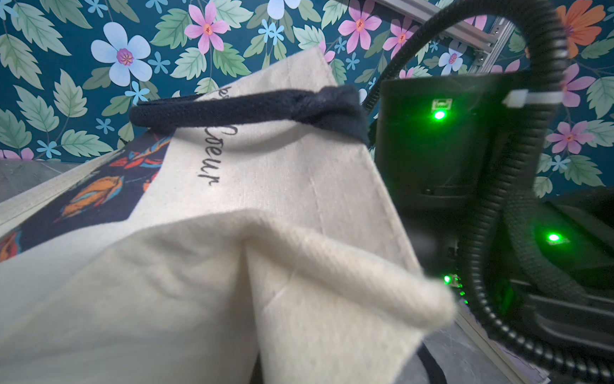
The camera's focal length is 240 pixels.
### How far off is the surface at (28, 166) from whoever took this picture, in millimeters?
343mm

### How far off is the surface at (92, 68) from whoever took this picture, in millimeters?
367mm

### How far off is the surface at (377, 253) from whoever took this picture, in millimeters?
61mm

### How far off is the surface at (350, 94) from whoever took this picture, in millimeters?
91mm

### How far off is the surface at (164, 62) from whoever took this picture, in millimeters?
407mm

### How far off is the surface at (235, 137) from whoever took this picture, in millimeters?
112mm

